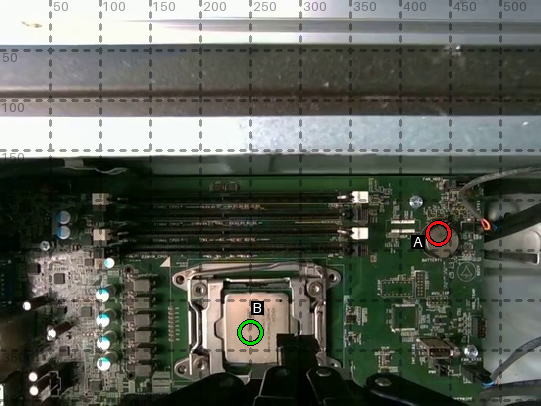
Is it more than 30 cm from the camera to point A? no
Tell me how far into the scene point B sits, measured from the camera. about 19.9 cm
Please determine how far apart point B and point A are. about 12.8 cm
